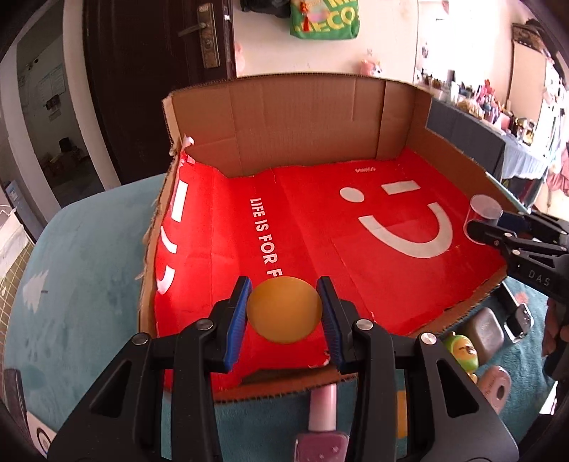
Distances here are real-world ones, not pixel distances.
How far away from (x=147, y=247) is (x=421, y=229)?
26.8 cm

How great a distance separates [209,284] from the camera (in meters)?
0.160

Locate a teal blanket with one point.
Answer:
[82, 256]

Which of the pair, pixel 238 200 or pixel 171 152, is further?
pixel 238 200

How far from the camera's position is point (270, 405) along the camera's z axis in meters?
0.110

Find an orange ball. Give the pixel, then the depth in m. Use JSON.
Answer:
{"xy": [285, 309], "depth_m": 0.101}

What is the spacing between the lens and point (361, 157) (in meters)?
0.318

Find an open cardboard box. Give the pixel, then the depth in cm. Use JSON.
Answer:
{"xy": [302, 117], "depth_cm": 25.8}

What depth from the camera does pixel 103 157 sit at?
94.6cm

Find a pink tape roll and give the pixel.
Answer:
(496,389)

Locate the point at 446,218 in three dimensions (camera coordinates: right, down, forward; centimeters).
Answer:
(21.5, -1.0, 22.8)

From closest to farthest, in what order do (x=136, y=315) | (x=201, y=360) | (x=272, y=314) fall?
(x=201, y=360) → (x=272, y=314) → (x=136, y=315)

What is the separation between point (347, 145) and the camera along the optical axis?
0.300 m

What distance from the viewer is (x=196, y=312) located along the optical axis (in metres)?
0.138

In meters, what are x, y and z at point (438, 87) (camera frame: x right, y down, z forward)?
(0.983, -0.875, 0.902)

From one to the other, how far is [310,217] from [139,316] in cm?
18.3

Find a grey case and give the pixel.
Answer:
[485, 331]

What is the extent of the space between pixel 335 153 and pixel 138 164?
3.527 feet

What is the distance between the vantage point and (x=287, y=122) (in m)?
0.259

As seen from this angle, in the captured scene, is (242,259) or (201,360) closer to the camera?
(201,360)

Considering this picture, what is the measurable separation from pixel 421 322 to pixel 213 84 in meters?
0.312

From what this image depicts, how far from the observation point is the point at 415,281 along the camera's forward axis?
170 millimetres

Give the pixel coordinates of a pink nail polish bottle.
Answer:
(322, 423)
